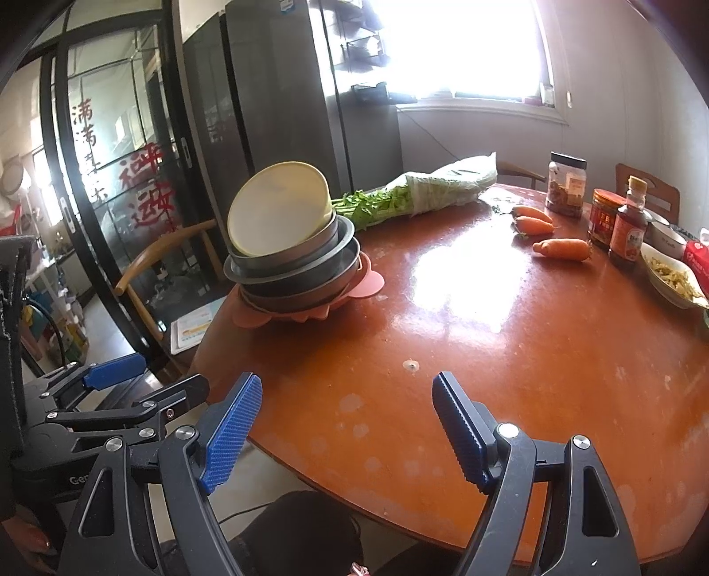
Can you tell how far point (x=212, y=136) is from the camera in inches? 45.1 inches
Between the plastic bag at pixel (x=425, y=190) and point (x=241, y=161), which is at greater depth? Point (x=241, y=161)
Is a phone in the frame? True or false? False
